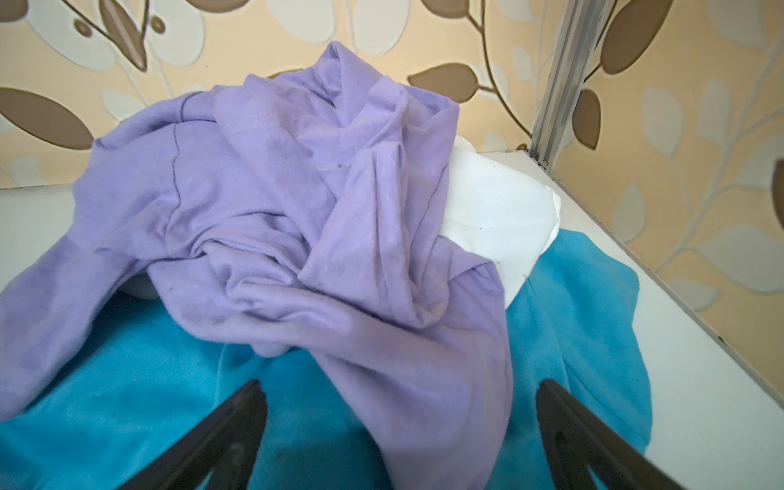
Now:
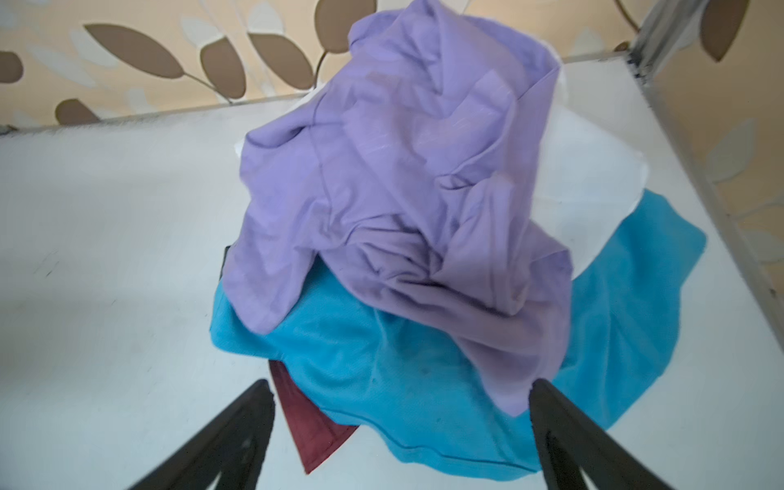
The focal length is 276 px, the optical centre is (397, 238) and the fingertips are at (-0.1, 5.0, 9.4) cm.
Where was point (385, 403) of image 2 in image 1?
out of view
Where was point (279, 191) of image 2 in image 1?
[115, 194]
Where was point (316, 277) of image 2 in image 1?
[141, 318]
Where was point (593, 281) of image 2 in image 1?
[533, 316]
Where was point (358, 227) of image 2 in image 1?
[211, 227]
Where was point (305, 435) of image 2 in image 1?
out of view
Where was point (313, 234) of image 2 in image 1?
[135, 232]
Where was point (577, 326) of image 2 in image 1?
[524, 371]
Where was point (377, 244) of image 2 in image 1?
[226, 239]
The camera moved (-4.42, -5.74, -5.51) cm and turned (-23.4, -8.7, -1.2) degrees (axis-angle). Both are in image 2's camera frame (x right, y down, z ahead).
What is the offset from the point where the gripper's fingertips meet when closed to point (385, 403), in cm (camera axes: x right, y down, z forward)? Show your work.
Same point in image 1: out of view, so can't triangulate
Estimated depth ≈ 19.8 cm
Right of the camera ≈ -0.9 cm
Down from the camera ≈ 11.1 cm
From the fingertips = (right, down, depth) - fingertips = (-0.9, 11.1, 19.8) - (-0.1, 5.0, 9.4) = (-0.8, 6.1, 10.4) cm
If I closed now, would that point be between the fingertips? no
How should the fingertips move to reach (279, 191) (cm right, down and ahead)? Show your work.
Same point in image 1: (115, 194)
Lens distortion: small
Without the rotation = (115, 194) rotated by (23.4, 8.7, 1.2) degrees = (157, 73)
Parallax in x = 157 - 279 = -122 px
Pixels from centre = 157 - 397 = -240 px
Depth = (focal length · move right - pixels from centre · move ahead) / parallax = (276 · (-4.42) - (-240) · (-5.51)) / (-122) = (-1219.92 - 1322.4) / (-122) = -2542.32 / (-122) = 20.8 cm
Right of the camera ≈ -9.0 cm
Down from the camera ≈ -3.3 cm
From the fingertips = (right, down, depth) - fingertips = (-9.0, -3.3, 20.8) - (-0.1, 5.0, 9.4) = (-8.9, -8.3, 11.4) cm
If I closed now, would that point be between the fingertips? no
